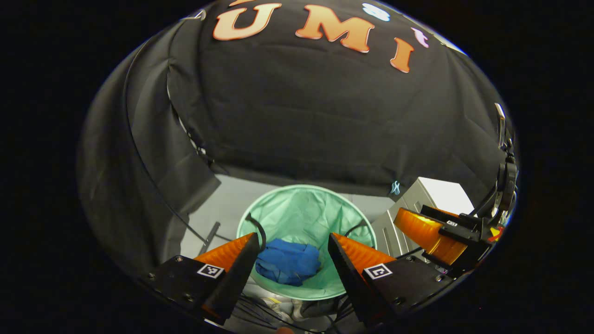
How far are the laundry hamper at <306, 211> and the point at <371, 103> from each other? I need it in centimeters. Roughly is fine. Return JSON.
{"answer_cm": 63}

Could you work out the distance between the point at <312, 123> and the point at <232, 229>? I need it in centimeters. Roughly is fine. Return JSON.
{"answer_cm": 80}

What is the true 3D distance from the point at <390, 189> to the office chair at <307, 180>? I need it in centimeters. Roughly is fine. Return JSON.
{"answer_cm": null}

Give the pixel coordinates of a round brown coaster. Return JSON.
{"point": null}

